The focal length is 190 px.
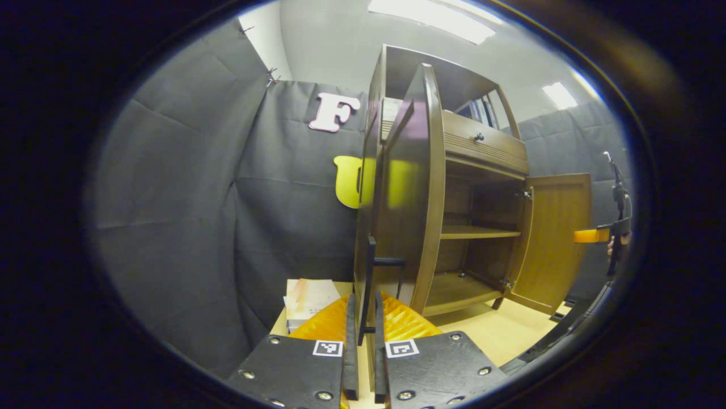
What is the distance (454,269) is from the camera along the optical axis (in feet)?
2.813

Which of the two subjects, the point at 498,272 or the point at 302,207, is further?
the point at 302,207

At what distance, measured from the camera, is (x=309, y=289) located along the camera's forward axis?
22.31 inches

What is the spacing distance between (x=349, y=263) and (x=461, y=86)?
1223 millimetres

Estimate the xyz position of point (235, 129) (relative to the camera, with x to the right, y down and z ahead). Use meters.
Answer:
(-0.615, -0.431, 0.648)

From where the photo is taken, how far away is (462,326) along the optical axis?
1.490ft

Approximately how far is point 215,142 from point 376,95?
0.683 metres

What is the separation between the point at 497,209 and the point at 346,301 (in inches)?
32.30

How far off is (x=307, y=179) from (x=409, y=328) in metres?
0.932

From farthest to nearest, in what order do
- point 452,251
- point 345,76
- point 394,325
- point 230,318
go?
point 345,76
point 452,251
point 230,318
point 394,325

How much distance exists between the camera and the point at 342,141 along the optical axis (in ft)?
3.317

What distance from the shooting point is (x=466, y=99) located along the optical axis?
68.1 centimetres

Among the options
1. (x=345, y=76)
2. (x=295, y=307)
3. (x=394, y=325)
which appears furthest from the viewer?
(x=345, y=76)

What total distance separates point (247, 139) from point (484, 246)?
137.1 cm

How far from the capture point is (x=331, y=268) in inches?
36.58

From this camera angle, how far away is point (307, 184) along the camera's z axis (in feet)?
3.005

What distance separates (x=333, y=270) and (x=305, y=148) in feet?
2.563

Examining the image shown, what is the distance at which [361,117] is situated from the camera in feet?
3.454

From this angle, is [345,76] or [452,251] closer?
[452,251]

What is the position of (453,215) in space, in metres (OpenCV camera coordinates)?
(0.467, 0.046, 0.832)

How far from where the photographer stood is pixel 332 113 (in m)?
1.003

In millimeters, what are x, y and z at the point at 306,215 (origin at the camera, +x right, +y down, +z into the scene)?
(-281, 43, 902)

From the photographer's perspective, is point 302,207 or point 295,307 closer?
point 295,307
